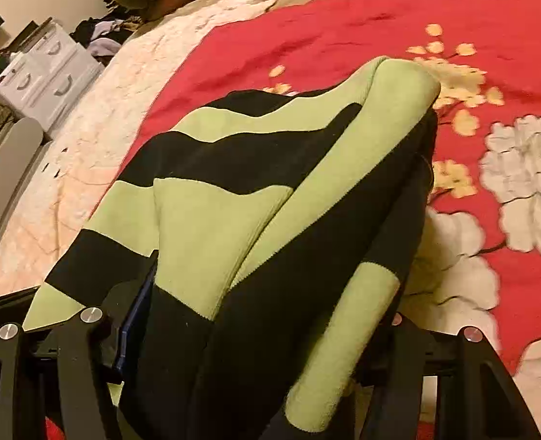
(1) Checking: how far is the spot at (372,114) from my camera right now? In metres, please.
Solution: about 0.089 metres
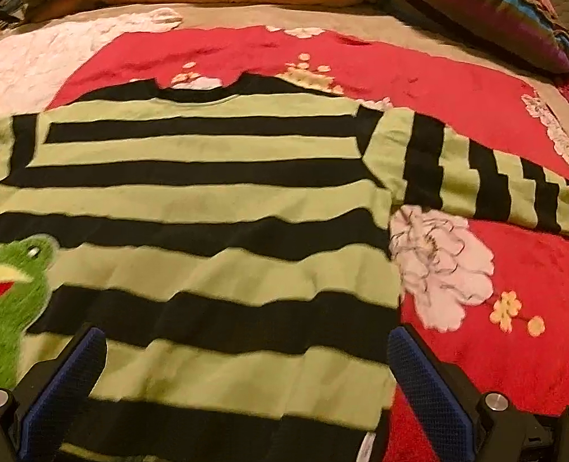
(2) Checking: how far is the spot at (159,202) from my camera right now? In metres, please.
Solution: about 0.304 metres
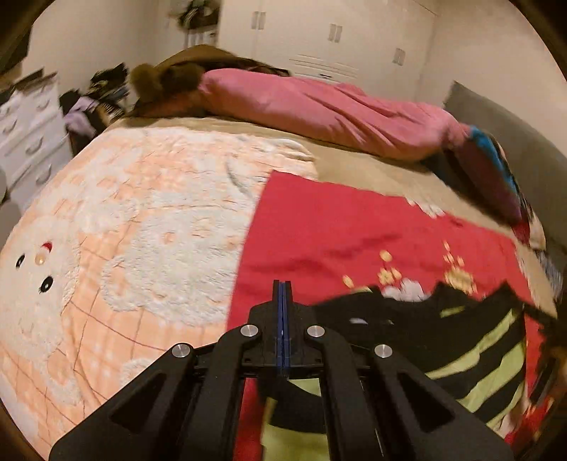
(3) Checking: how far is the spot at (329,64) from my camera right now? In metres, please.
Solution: about 1.769 metres
